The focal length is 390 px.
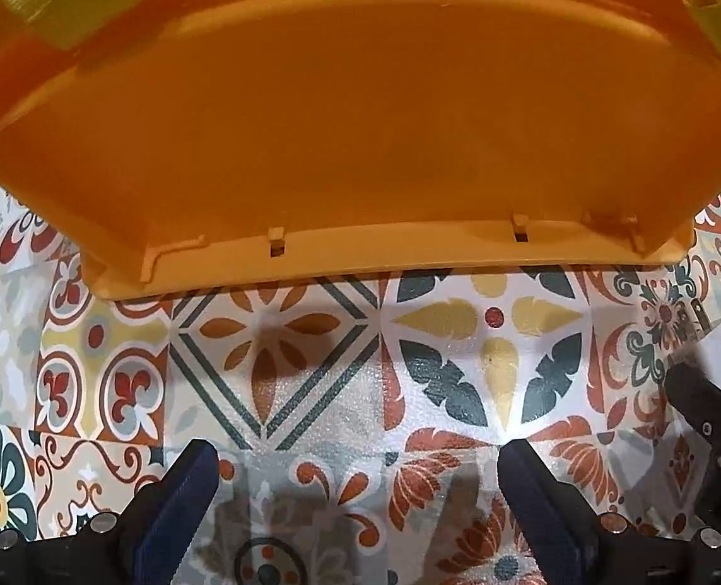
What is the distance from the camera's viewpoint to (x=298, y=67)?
0.068 metres

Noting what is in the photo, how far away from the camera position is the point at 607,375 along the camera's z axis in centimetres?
13.6

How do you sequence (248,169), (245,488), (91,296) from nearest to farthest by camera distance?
(248,169) < (245,488) < (91,296)

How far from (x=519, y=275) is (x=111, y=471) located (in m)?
0.199

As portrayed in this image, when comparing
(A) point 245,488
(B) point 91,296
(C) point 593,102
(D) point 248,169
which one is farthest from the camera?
(B) point 91,296

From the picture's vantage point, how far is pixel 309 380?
0.144m

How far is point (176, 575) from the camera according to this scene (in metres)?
0.116

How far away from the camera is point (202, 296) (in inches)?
6.30

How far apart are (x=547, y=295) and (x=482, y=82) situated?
10.3 centimetres

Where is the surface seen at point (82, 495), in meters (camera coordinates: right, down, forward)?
(-0.132, 0.091, 0.129)

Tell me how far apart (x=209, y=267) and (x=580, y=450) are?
16.5cm

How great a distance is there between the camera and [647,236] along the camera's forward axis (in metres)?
0.131

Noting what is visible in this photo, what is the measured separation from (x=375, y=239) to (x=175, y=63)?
9.9 centimetres

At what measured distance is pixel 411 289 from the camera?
0.155m

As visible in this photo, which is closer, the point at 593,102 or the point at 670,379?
the point at 593,102

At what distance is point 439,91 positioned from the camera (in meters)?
0.078

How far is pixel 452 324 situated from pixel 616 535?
0.328ft

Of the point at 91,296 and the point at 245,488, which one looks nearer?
the point at 245,488

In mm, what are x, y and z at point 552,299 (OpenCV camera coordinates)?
(80, 1, 149)

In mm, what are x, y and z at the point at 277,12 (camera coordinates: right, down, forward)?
(-13, -47, 51)

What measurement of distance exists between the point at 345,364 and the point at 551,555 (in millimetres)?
99

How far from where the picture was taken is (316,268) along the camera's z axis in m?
0.144
